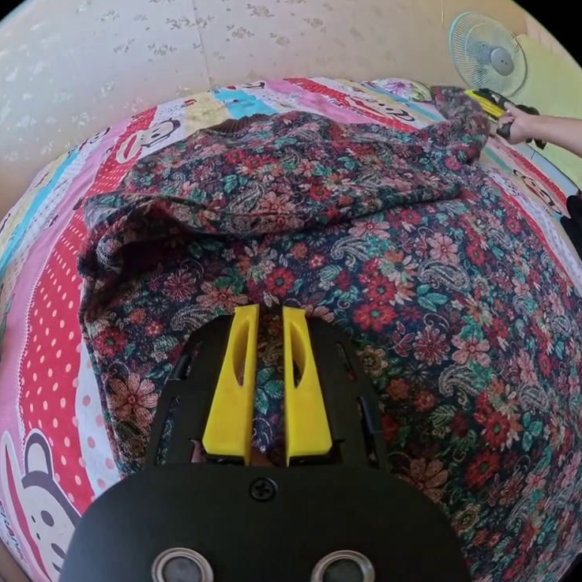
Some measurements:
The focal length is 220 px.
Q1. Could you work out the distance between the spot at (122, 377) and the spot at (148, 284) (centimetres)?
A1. ~8.3 cm

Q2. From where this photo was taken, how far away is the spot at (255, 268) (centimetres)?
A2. ~19.3 cm

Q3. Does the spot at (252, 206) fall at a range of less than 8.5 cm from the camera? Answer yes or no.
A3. No

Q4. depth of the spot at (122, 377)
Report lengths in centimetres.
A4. ~12.7 cm

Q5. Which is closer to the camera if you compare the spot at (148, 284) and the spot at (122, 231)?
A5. The spot at (122, 231)

